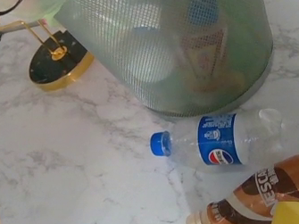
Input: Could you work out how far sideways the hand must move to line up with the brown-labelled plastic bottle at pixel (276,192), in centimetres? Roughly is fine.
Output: 13 to the right
